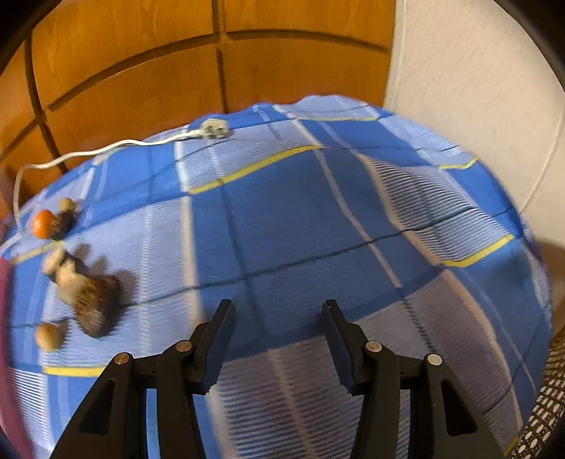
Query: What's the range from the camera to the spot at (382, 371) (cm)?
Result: around 5.9 centimetres
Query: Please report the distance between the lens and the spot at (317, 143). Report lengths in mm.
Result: around 260 millimetres
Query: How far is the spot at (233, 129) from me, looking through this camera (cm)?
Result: around 28.9 centimetres
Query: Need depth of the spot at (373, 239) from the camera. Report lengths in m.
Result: around 0.159 metres
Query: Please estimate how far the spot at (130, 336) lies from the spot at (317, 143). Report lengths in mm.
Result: around 287 millimetres
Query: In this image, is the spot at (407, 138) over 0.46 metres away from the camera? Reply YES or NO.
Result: NO
